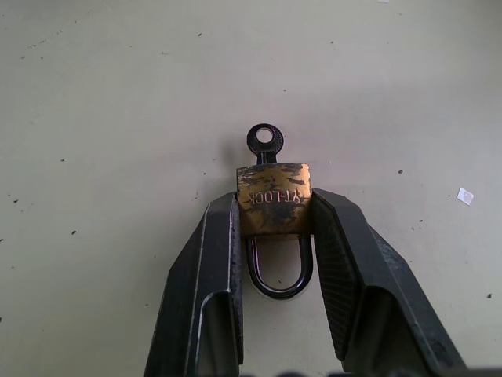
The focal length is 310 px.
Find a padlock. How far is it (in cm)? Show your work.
Pixel: (274, 192)
Endpoints: (272, 125), (276, 298)
Apparent size = sqrt((276 - 272)**2 + (298 - 125)**2) = 173 px
True size ~ 5.6 cm
Distance = focal length * true size / apparent size = 310 * 5.6 / 173 = 10.0 cm
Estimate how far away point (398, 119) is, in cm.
12.3
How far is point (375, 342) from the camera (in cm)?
6.4
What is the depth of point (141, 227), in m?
0.105
